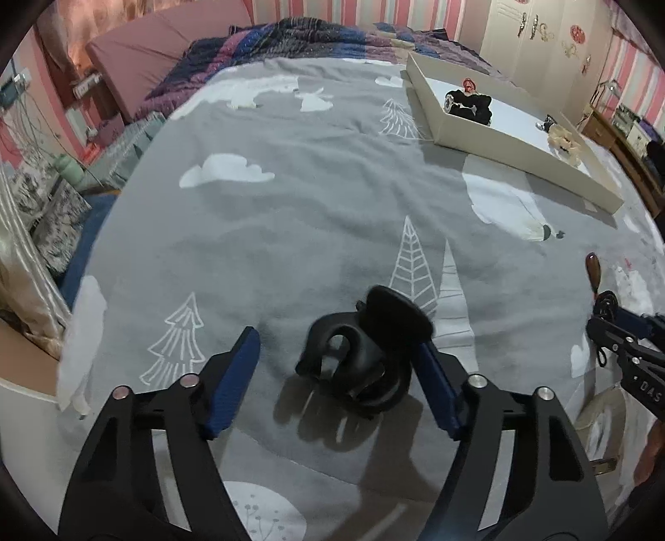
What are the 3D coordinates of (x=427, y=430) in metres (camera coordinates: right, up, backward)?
(0.047, -0.081, -0.101)

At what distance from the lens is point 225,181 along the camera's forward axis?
171 mm

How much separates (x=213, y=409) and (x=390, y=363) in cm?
6.7

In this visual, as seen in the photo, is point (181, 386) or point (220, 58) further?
point (220, 58)

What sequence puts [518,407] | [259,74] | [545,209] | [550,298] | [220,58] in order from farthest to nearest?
[220,58] > [259,74] > [545,209] > [550,298] > [518,407]

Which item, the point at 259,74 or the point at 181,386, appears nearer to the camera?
the point at 181,386

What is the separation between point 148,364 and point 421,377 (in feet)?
0.46

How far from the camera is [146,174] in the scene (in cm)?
18.0

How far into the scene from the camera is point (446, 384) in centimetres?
7.3

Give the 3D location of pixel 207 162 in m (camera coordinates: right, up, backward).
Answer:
(-0.102, 0.084, -0.182)

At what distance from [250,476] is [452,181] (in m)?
0.24

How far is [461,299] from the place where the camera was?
0.443 ft

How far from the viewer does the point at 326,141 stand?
19.8 cm

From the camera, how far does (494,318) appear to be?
130mm

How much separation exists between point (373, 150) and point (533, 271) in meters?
0.16

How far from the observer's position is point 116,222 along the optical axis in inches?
6.09

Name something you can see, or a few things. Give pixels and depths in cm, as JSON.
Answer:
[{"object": "grey printed bedspread", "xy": [290, 232], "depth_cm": 15.1}]

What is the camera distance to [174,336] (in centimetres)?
11.8
